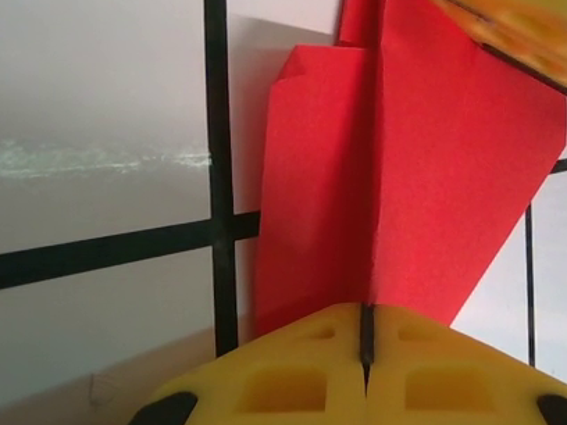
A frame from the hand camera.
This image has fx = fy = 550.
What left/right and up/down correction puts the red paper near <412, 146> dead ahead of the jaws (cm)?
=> right by 0.9 centimeters, then up by 2.0 centimeters
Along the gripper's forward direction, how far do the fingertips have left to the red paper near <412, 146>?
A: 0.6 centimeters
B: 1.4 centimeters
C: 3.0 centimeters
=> C
